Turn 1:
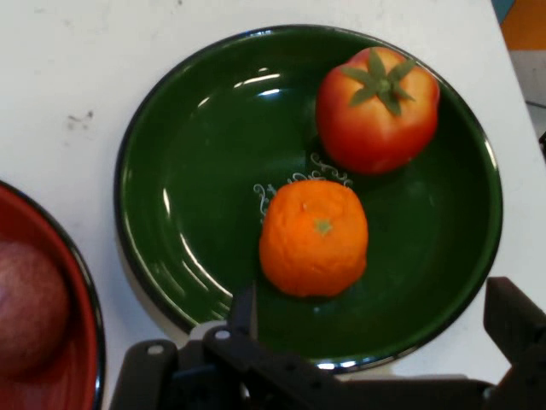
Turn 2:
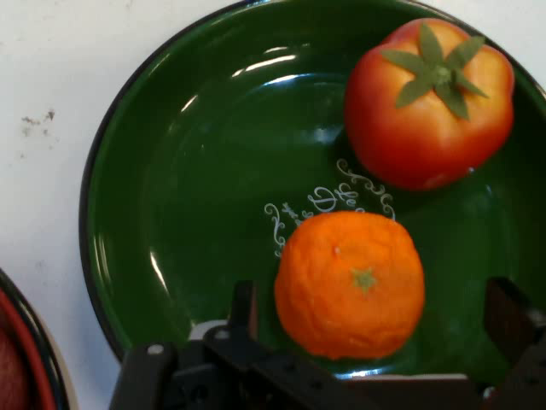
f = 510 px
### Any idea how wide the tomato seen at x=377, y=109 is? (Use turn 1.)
about 70 millimetres

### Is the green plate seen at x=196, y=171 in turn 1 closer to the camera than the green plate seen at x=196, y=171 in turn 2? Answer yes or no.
no

